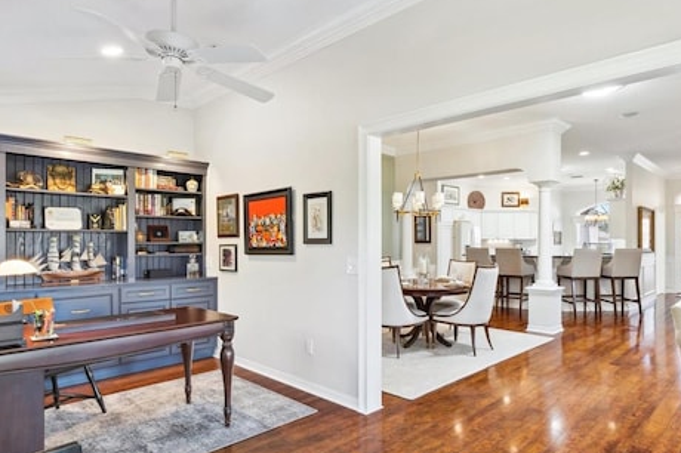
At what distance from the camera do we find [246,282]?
15.5 ft

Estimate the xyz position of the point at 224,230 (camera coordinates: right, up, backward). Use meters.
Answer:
(-1.21, -0.05, -5.04)

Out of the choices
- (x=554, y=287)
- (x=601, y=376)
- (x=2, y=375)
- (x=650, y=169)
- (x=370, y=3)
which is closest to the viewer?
(x=2, y=375)

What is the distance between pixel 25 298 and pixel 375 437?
3.12 meters

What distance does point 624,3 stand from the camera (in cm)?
212

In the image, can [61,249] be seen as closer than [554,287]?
Yes

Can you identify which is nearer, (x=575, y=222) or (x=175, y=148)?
(x=175, y=148)

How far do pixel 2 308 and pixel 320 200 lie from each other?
2.13 metres

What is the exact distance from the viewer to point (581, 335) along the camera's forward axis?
225 inches

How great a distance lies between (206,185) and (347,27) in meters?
2.61

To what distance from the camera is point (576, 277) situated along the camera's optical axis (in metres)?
7.19

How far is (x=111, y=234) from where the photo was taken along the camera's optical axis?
16.6ft

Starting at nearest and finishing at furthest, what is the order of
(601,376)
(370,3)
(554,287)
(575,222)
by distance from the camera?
(370,3) → (601,376) → (554,287) → (575,222)

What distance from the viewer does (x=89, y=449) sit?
2898 mm

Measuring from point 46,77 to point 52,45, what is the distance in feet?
2.33

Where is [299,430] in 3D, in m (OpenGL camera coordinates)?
(-0.26, -1.38, -3.07)

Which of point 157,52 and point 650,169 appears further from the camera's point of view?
point 650,169

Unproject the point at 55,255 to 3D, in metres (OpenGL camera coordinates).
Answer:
(-2.66, -0.29, -4.63)

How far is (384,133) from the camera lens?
133 inches

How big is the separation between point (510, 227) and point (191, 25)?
365 inches

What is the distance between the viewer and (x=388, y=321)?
4679 millimetres

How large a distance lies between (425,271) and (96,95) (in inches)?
167

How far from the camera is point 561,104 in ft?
16.3
